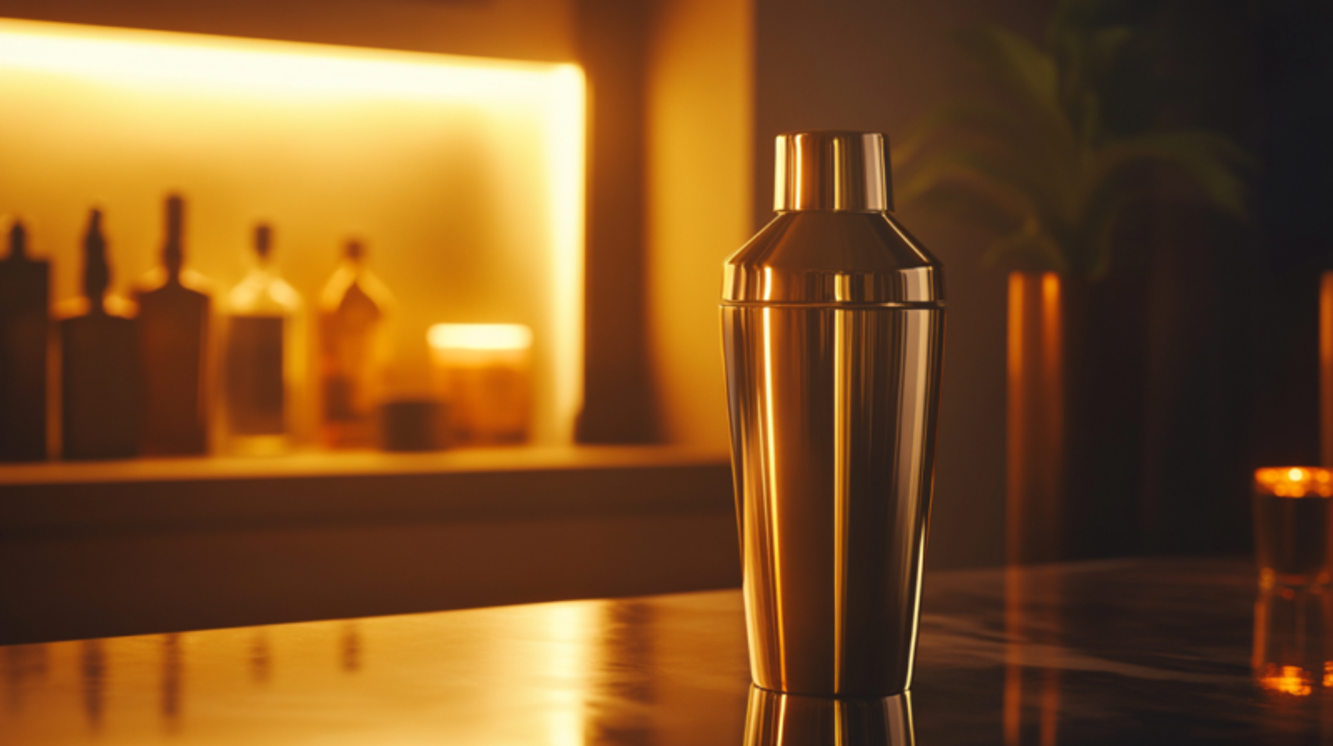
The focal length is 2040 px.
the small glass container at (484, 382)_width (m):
0.12
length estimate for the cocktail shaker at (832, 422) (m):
0.22
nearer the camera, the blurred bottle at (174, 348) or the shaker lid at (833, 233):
shaker lid
